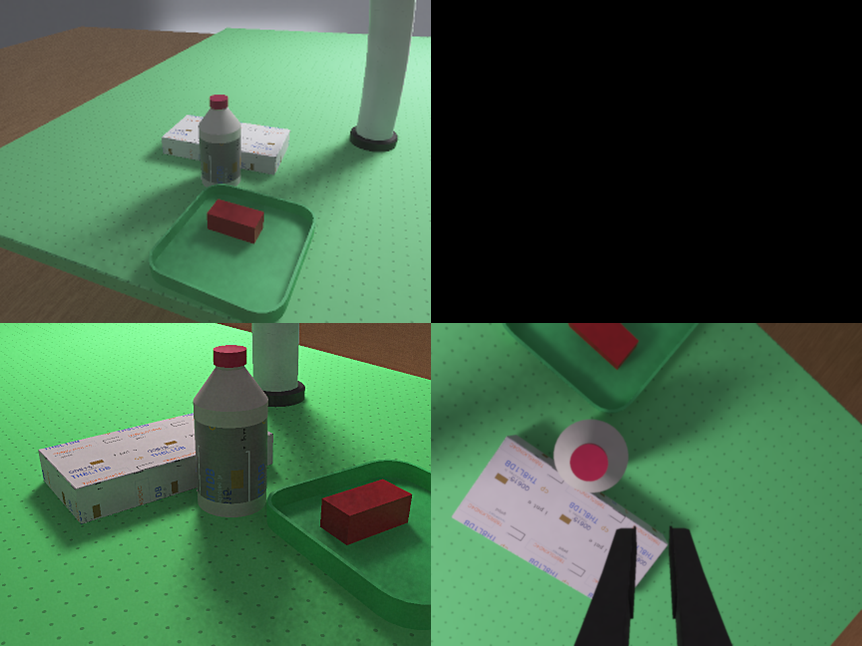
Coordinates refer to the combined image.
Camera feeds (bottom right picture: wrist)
distance camera the box located at [551, 517]
Use meters.
Answer:
0.365 m
how much deeper in the frame is the block located at [607, 340] than the bottle located at [590, 456]
Use meters.
Answer:
0.096 m
which is nearer, the spot at pixel [747, 473] or the spot at pixel [515, 490]
Answer:
the spot at pixel [515, 490]
So how far away from us is the spot at pixel [443, 396] in this picture (meters)?
Answer:
0.359 m
Can you tell how far the spot at pixel [839, 458] is from the camera (meters)?
Answer:
0.439 m
Estimate how far from the lens the spot at pixel [822, 356] is. Use meters.
Answer:
1.146 m
Please report the distance between the lens and the spot at pixel [436, 630]. Use meters.
Answer:
0.413 m
